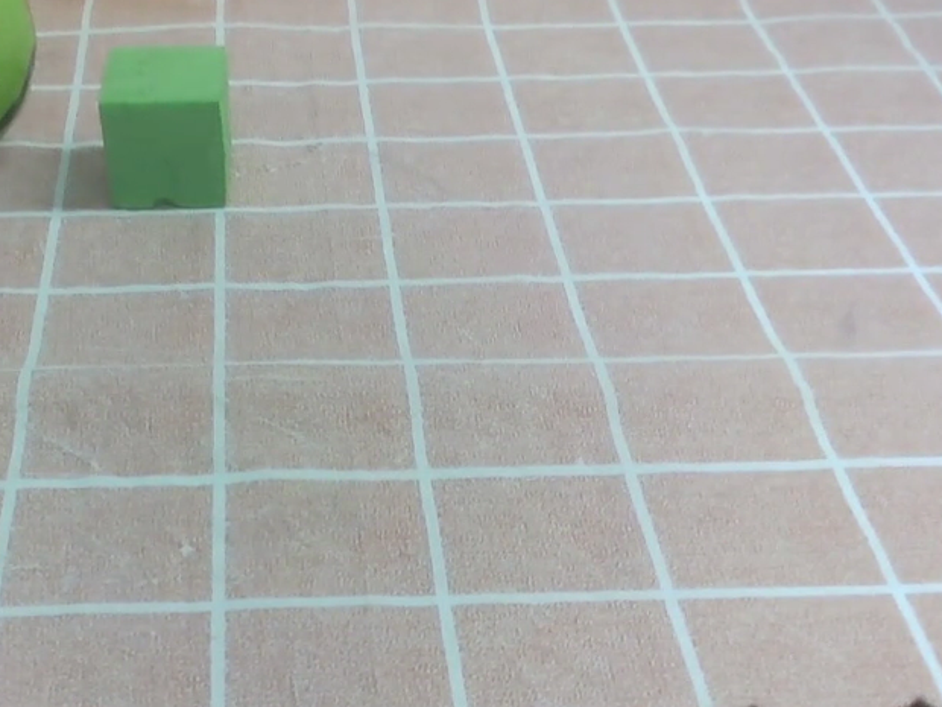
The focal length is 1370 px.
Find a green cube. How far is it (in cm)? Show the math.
Position in the image: (166, 82)
Edge pixels: (162, 46), (165, 205)
Size in pixels = √((165 − 162)² + (205 − 46)²) = 159 px
True size ≈ 4.7 cm
Depth = focal length × true size ÷ size in pixels = 1370 × 4.7 ÷ 159 = 40.5 cm
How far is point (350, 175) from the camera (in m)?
0.428
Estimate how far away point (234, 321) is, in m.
0.372
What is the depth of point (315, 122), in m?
0.452
